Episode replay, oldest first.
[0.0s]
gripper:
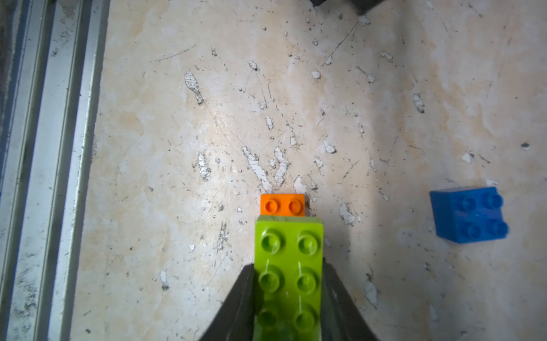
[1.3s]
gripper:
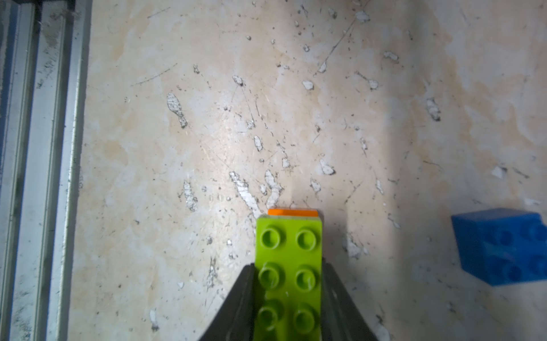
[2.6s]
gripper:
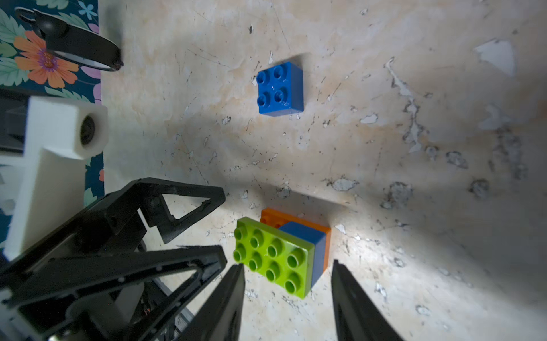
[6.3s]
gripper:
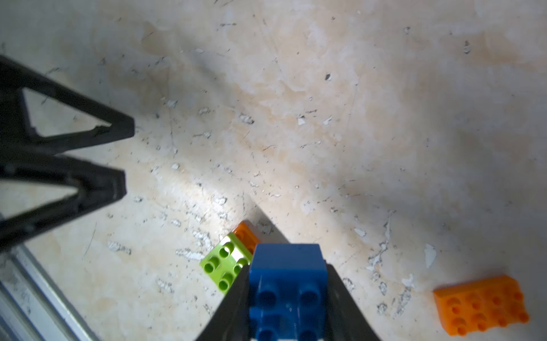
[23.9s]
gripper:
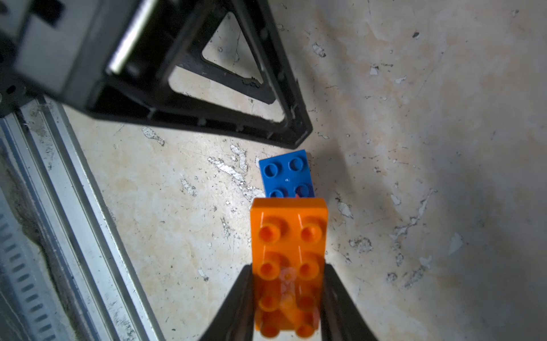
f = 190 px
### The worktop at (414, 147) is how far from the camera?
approx. 6.7 in

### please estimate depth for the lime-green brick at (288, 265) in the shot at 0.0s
approx. 3.3 in

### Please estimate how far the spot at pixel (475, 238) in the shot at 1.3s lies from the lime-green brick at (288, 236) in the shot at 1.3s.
approx. 4.1 in

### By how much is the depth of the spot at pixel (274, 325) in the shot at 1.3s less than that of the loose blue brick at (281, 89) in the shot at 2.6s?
2.4 in

